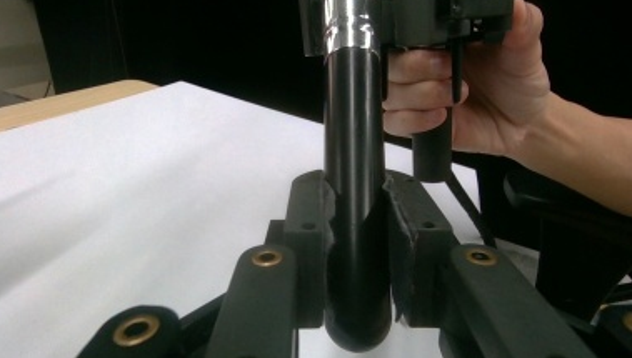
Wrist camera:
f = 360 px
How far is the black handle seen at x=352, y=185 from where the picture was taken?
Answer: 9.7 cm
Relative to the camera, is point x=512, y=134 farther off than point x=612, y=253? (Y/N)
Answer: N
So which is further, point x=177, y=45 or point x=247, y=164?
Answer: point x=177, y=45
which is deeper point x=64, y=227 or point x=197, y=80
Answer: point x=197, y=80
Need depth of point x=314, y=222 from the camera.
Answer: 8.1 cm
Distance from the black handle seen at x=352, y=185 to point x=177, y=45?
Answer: 131.1 cm
